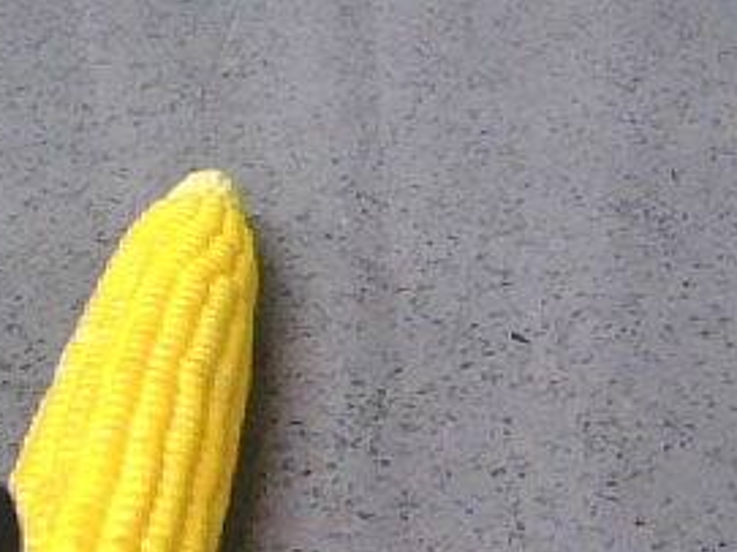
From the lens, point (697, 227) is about 432 millimetres away.
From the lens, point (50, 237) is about 449 millimetres away.
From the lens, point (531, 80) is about 506 millimetres away.
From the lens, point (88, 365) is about 335 millimetres away.
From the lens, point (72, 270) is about 436 millimetres away.
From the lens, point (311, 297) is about 418 millimetres away.
